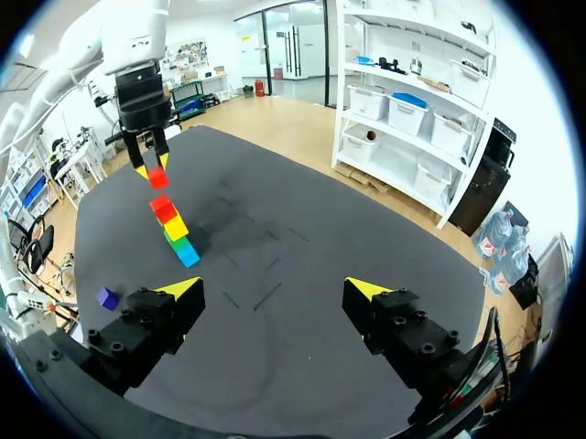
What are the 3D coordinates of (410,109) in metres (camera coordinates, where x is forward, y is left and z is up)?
(0.907, -0.835, 0.672)

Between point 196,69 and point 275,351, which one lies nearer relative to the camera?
point 275,351

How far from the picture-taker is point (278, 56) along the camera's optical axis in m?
3.042

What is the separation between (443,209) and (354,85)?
115.9cm

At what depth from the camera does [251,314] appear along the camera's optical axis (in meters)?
0.250

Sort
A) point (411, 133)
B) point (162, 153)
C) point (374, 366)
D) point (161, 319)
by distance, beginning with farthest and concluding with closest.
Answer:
point (411, 133) → point (162, 153) → point (374, 366) → point (161, 319)

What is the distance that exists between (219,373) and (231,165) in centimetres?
48.5

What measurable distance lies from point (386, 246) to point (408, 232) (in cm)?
6.8

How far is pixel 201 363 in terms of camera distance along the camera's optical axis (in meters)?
0.193

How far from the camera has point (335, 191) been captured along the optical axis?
420 mm

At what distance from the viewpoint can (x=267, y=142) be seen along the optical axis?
2.128 m

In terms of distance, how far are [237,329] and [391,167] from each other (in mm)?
1598

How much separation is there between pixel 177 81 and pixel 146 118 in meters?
4.299

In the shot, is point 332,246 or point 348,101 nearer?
point 332,246

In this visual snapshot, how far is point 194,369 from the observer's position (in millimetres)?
185

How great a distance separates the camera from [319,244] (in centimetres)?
32.8

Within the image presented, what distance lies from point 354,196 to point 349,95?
9.898 feet

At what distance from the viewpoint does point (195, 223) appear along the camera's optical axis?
377 mm

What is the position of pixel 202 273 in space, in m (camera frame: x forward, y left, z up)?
(0.298, 0.132, -0.101)

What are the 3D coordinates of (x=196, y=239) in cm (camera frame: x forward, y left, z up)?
(34.9, 16.4, -5.0)

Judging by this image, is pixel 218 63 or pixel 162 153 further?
pixel 218 63

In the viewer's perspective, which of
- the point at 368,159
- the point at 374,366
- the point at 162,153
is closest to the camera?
the point at 374,366

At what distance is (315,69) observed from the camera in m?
2.902
